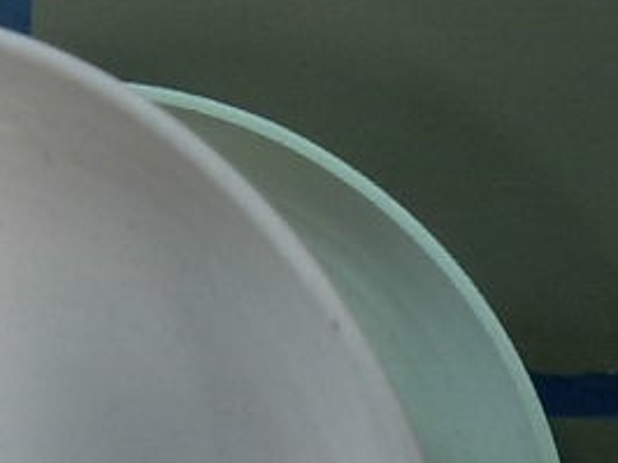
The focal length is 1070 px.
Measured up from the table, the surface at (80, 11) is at 0.0 cm.
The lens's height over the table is 22.6 cm.
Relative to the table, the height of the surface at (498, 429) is 1.6 cm.
